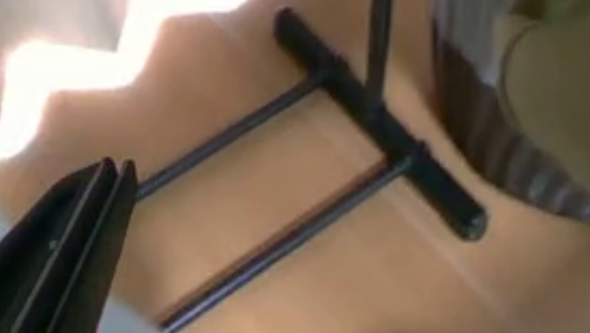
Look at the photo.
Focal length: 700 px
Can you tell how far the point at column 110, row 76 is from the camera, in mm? It's roughly 887mm from the lens.
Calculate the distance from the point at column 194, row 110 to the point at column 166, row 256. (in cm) The distance is about 19.4cm.
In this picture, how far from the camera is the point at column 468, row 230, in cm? Around 81.7cm.
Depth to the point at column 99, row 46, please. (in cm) The depth is 84.6cm.
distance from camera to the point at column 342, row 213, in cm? 83.6cm.
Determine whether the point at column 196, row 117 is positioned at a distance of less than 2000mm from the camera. Yes.
